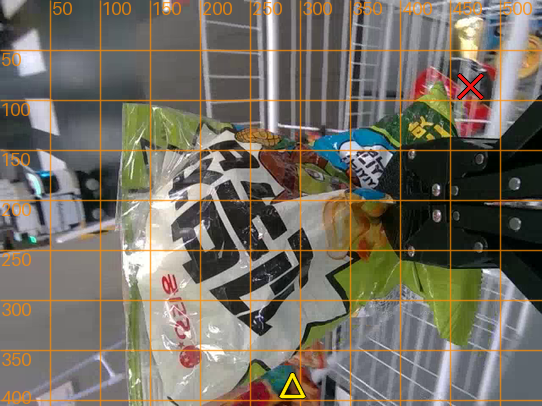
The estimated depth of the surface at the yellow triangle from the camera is 474 mm.
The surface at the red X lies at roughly 545 mm from the camera.
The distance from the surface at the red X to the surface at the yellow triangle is 548 mm.
